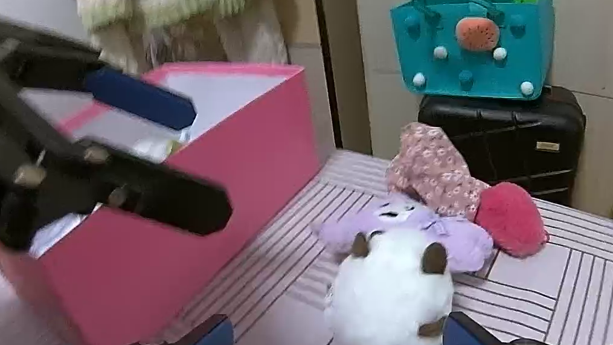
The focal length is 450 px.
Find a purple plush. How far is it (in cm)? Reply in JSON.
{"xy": [468, 245], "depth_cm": 28.9}
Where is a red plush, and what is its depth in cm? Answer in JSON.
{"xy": [509, 214], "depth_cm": 30.9}
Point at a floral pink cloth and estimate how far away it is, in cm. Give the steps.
Position in the image: (428, 168)
Opposite edges: (398, 153), (483, 190)
Span in pixels = sqrt((483 - 398)^2 + (190 - 153)^2) = 93 px
Physical span ≈ 7.0 cm
Distance = focal length * physical span / span in pixels = 450 * 7.0 / 93 = 33.9 cm
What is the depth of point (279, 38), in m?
1.272
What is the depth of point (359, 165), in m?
0.445
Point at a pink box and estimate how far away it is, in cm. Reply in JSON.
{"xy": [116, 280], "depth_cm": 25.3}
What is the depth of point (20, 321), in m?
0.310
